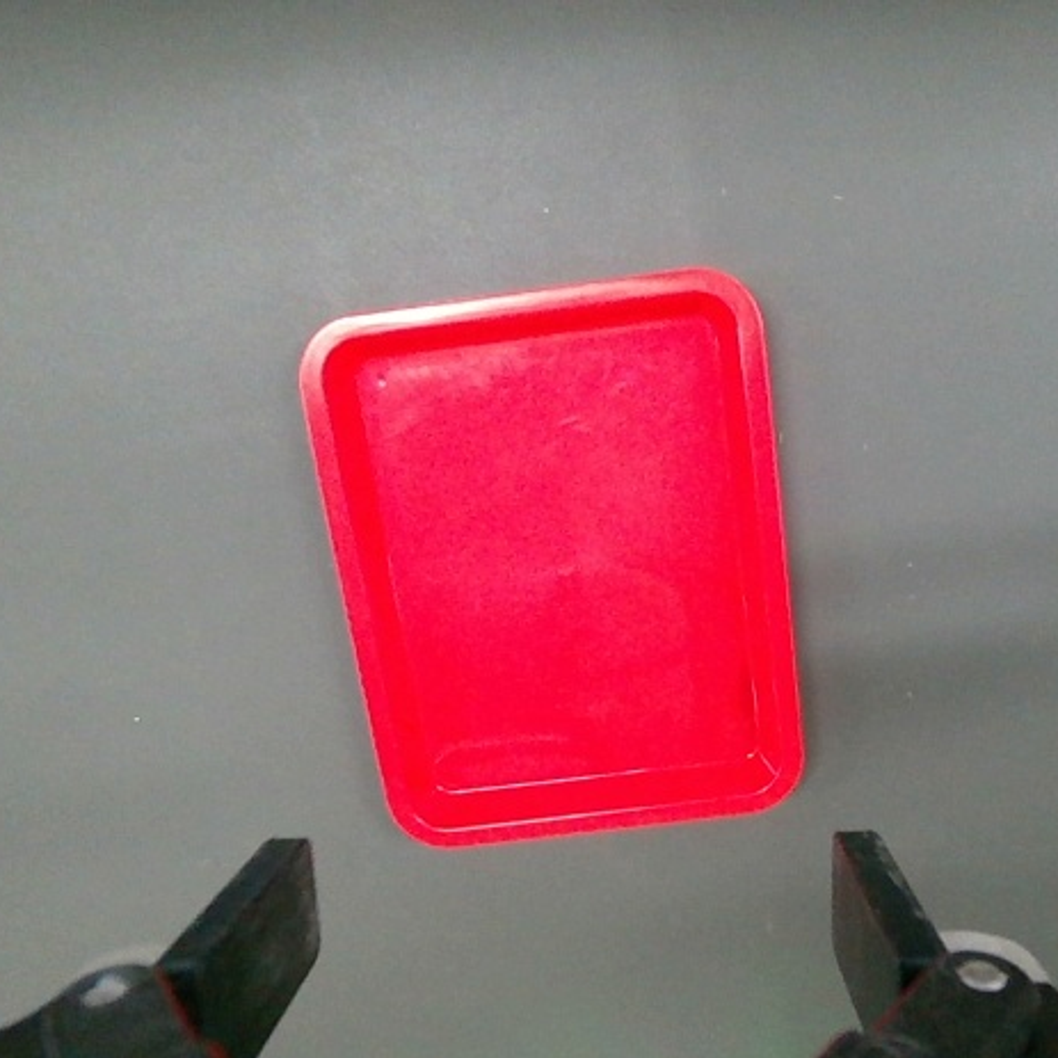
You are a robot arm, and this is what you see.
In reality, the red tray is 26.7 cm wide.
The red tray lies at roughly 54.0 cm from the camera.
